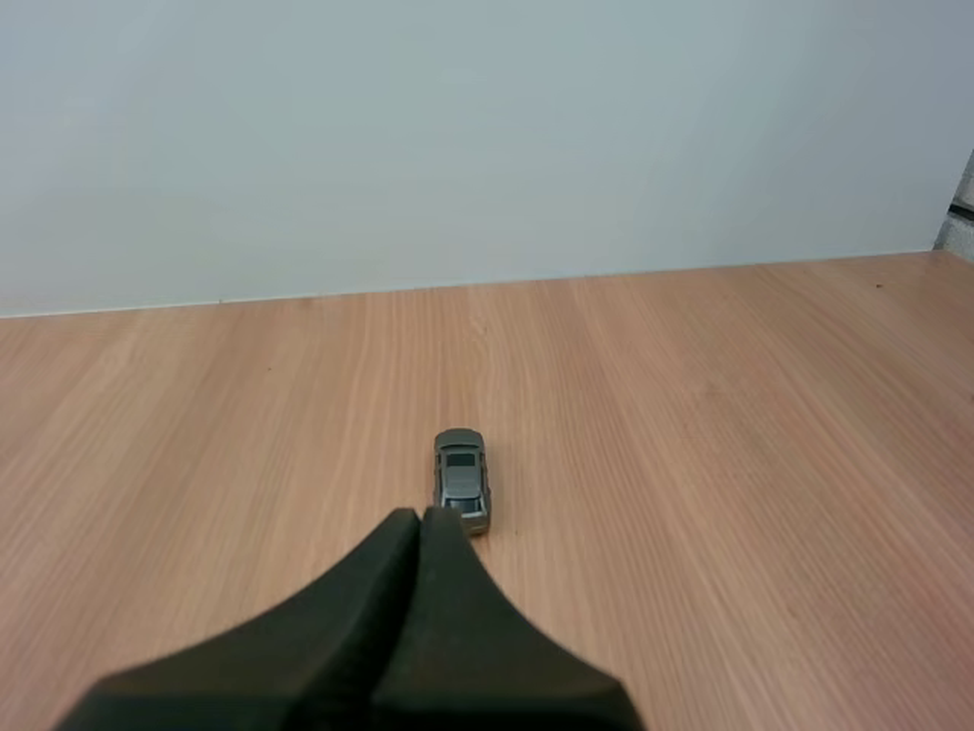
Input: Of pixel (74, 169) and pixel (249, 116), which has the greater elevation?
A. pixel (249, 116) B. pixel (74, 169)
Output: A.
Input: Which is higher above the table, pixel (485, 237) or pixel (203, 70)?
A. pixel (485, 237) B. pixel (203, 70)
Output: B.
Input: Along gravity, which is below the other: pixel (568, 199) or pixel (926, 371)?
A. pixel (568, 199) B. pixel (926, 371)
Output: B.
